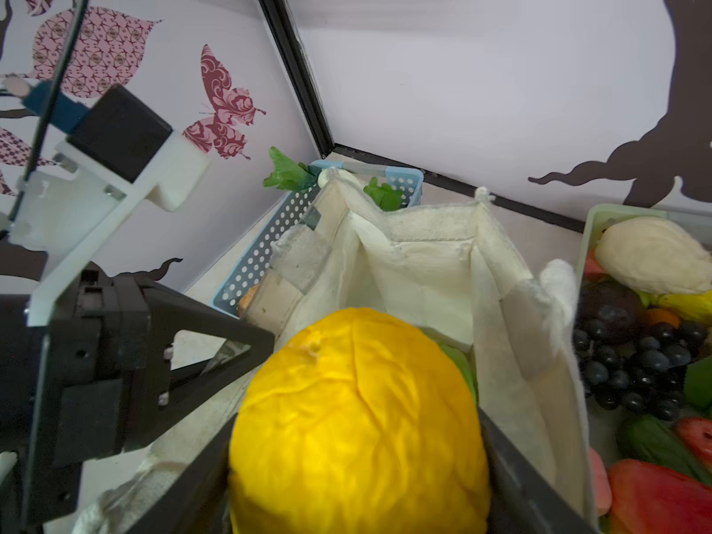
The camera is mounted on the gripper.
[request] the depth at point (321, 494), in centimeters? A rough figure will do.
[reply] 6cm.
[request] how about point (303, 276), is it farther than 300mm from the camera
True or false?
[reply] False.
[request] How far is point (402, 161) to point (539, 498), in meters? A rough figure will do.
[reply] 0.60m.
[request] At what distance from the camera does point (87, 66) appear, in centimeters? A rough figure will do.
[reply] 40cm.
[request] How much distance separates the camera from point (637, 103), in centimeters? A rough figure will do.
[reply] 32cm.
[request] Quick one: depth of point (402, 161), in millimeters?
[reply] 610mm.
